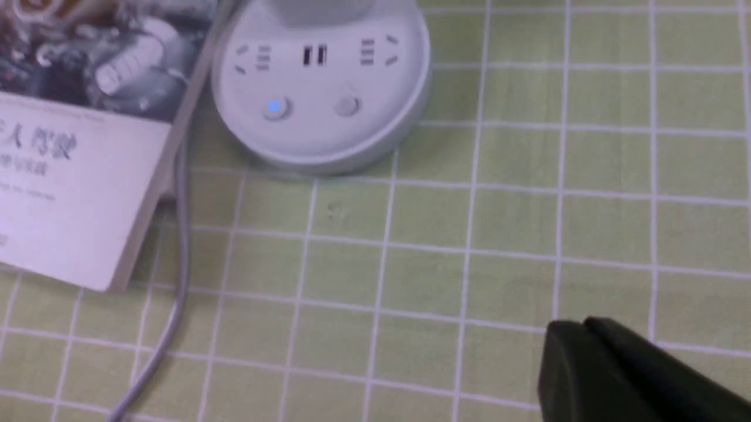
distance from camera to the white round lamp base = 12 inches.
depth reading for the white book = 13 inches.
